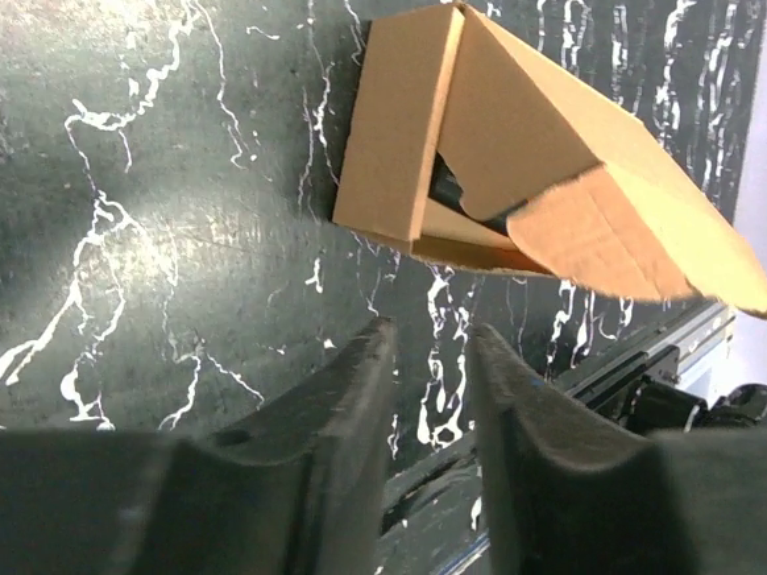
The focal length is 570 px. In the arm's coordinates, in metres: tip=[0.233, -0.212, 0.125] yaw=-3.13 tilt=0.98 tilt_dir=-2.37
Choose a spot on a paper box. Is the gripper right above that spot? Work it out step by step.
Paper box: pixel (559, 165)
Spot straight below the gripper: (223, 256)
Offset right in the image ≈ 0.059 m
Offset up in the image ≈ 0.039 m
Image right, in the arm's axes = (cos(yaw), sin(yaw)) = (cos(-3.13), sin(-3.13)) = (-1.000, -0.012)
Image up, in the arm's axes = (-sin(yaw), cos(yaw)) = (0.012, -1.000)
Move = offset right × image right + offset up × image up = 0.059 × (-1.000, -0.012) + 0.039 × (0.012, -1.000) = (-0.059, -0.040) m
Goal = tip + move = (0.233, -0.212) + (-0.059, -0.040) = (0.174, -0.252) m
Distance to move = √((-0.059)² + (-0.040)²) = 0.071 m
Lined up (within 0.02 m)? 0.071 ≥ 0.02, so no
